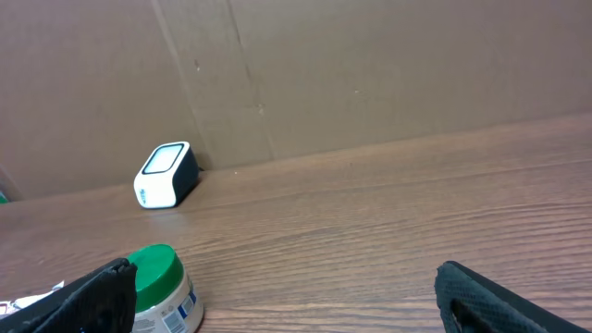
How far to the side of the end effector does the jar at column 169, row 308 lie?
0.115 m left
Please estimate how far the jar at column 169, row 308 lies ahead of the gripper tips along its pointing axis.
~0.123 m
